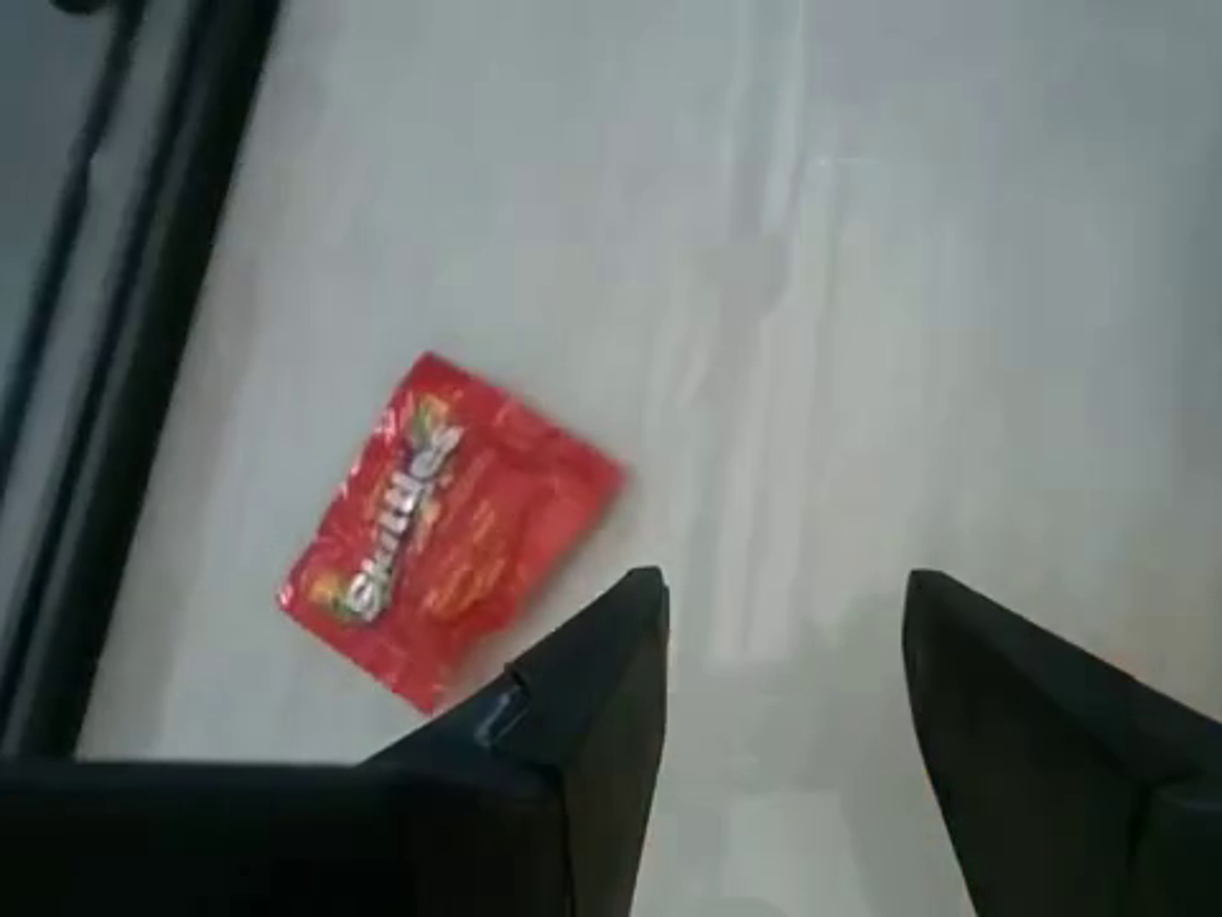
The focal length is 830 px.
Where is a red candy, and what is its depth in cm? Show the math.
Pixel: (449, 526)
Edges: (353, 661), (529, 408)
Size in pixels = sqrt((529 - 353)^2 + (661 - 408)^2) = 308 px
True size ≈ 8.3 cm
Distance from the camera = focal length * true size / size in pixels = 830 * 8.3 / 308 = 22.4 cm
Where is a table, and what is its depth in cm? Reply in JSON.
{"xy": [933, 332], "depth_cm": 21.1}
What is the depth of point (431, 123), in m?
0.265
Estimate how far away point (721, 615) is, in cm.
20.9
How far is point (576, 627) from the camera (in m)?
0.086
